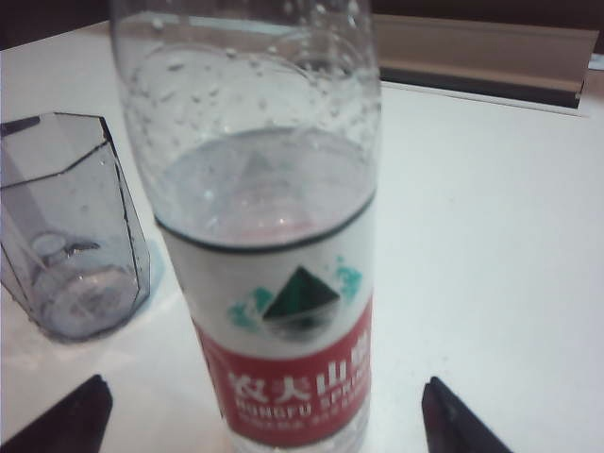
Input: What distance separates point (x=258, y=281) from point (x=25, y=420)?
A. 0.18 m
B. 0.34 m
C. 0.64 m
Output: A
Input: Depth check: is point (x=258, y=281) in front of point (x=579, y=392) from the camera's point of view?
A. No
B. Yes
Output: B
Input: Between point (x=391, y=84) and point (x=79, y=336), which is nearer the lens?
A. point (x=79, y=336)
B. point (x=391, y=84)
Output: A
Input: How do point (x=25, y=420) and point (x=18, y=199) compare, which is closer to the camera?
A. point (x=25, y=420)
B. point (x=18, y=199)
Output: B
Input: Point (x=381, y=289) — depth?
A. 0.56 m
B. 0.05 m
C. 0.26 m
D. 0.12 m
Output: C
